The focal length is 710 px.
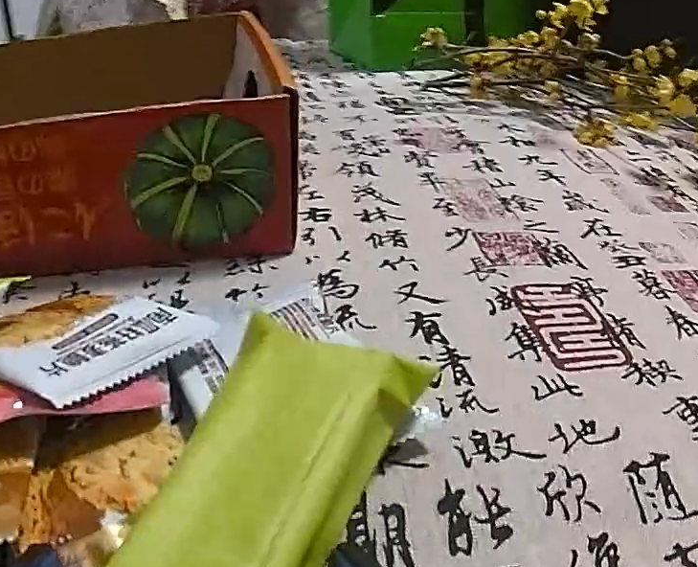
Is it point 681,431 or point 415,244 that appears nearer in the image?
point 681,431

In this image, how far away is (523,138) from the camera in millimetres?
454

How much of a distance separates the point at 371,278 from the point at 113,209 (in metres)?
0.107

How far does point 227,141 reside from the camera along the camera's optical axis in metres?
0.270

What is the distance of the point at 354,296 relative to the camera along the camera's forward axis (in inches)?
10.95

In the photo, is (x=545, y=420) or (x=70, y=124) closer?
(x=545, y=420)

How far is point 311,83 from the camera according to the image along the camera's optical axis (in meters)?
0.555

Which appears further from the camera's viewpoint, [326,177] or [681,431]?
[326,177]

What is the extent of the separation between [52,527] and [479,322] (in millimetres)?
171

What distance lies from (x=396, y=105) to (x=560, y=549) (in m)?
0.388

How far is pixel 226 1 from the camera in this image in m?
1.113

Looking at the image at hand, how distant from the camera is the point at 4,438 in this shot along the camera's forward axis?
17.4 cm

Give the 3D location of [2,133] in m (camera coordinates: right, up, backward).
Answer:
(-0.128, 0.061, -0.245)

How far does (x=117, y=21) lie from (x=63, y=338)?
101.7 cm

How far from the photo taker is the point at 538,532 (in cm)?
17.9

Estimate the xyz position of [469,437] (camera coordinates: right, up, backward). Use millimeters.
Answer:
(37, -45, -209)

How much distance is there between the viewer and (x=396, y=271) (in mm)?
296

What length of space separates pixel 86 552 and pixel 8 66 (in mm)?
403

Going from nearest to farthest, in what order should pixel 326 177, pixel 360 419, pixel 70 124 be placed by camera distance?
pixel 360 419 < pixel 70 124 < pixel 326 177

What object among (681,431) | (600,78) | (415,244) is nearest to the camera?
(681,431)

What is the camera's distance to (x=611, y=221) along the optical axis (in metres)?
0.353

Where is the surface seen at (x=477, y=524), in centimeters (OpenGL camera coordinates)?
(3.6, -6.2, -18.0)

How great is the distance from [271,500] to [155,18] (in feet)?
3.532
